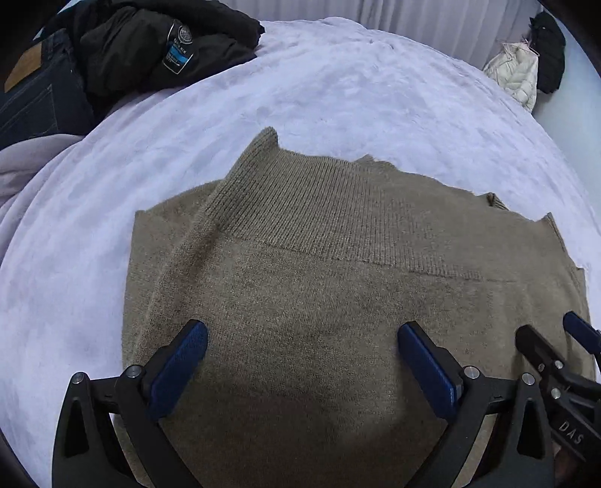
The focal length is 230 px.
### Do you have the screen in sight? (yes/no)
No

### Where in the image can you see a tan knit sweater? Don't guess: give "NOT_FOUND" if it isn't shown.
(x=338, y=300)

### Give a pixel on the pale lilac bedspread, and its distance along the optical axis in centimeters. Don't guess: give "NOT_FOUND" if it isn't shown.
(x=338, y=94), 21.8cm

